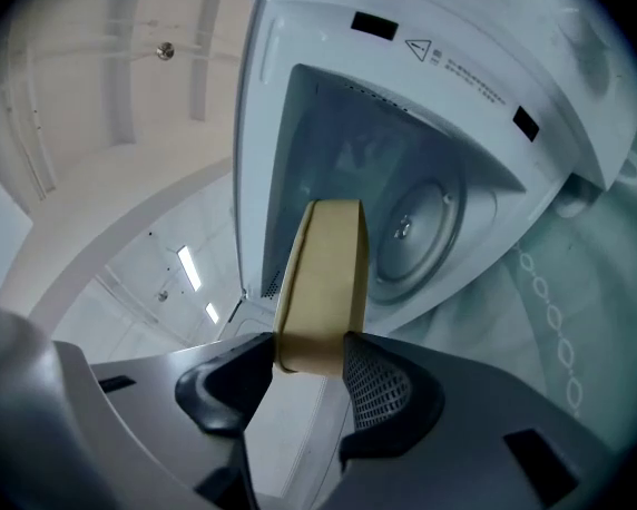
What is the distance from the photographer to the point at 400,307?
0.685 ft

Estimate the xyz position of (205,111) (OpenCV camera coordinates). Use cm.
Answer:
(-204.3, -261.1, 210.5)

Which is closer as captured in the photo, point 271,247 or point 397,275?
point 271,247

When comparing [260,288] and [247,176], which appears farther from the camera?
[260,288]

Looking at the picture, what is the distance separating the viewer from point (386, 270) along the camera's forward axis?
273 millimetres

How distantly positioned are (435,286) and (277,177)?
19.7 centimetres

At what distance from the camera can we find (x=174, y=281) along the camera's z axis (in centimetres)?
309.4

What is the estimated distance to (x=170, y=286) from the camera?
3026 millimetres

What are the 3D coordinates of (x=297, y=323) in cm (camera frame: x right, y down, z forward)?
(-1.2, 4.2, 9.9)

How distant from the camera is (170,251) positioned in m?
2.757

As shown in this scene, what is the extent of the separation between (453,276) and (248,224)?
0.713 feet

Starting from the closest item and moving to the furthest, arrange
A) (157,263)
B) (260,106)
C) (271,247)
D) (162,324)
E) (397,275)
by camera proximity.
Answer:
(260,106), (271,247), (397,275), (157,263), (162,324)

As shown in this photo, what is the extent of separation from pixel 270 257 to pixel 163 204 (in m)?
1.447

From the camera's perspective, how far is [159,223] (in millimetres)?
2277

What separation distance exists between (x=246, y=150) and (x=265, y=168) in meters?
0.020

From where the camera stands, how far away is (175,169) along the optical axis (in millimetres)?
1149

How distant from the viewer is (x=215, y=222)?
3.988 meters
